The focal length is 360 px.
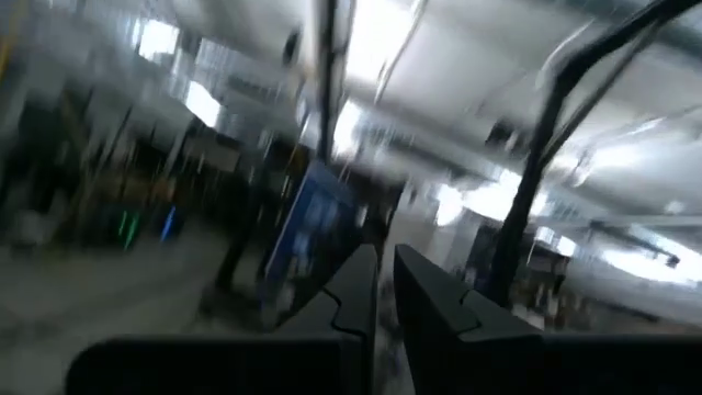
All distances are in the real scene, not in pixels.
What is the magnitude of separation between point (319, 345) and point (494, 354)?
2.6cm

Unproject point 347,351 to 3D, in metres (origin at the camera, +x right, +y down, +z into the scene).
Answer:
(-0.001, 0.016, 0.038)

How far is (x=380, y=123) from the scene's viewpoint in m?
3.565

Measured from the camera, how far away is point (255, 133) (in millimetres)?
3663

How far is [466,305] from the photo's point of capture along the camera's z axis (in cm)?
6.7

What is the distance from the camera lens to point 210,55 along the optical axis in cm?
346.4

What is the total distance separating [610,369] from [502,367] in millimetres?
12

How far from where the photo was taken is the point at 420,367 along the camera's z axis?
7.8 cm

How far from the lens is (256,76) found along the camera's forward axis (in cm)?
353.0

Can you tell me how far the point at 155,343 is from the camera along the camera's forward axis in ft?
0.115

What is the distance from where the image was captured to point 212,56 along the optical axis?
3.468 metres

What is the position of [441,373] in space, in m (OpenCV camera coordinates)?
(0.016, 0.032, 0.066)

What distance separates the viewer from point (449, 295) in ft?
0.235

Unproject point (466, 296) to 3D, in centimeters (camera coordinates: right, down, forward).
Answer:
(2.3, 1.9, 7.1)
